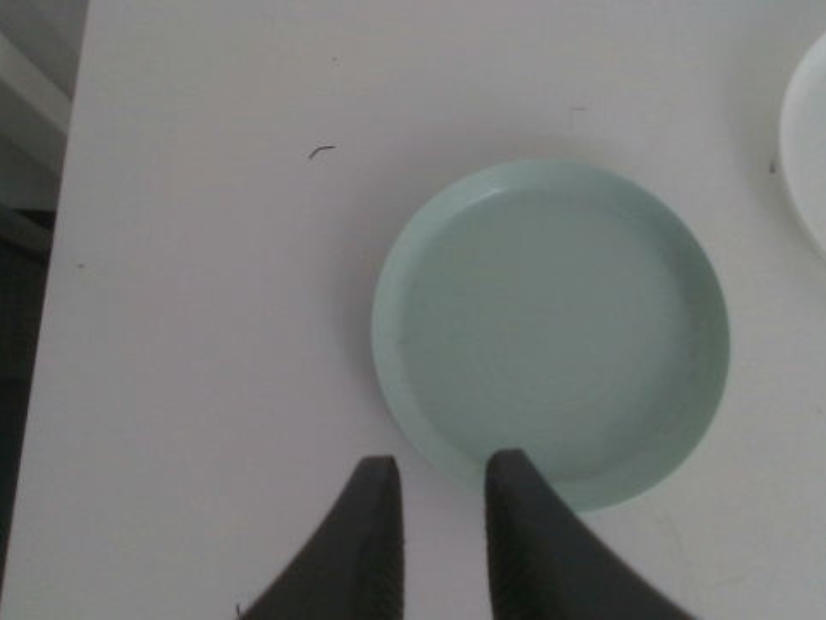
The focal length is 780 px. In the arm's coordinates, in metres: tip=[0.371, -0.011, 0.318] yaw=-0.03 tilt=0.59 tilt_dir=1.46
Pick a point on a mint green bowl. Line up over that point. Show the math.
Mint green bowl: at (549, 312)
Going straight down, the gripper lands at: (411, 496)
Offset right in the image ≈ 0.077 m
Offset up in the image ≈ 0.095 m
Image right, in the arm's axes = (cos(yaw), sin(yaw)) = (cos(-0.03), sin(-0.03)) = (1.000, -0.030)
Image up, in the arm's axes = (-sin(yaw), cos(yaw)) = (0.030, 1.000)
Move = offset right × image right + offset up × image up = 0.077 × (1.000, -0.030) + 0.095 × (0.030, 1.000) = (0.080, 0.093) m
New position = tip + move = (0.371, -0.011) + (0.080, 0.093) = (0.451, 0.082) m
Length of the move = √(0.080² + 0.093²) = 0.123 m
Lined up to begin with (within 0.02 m)? 0.123 ≥ 0.02, so no
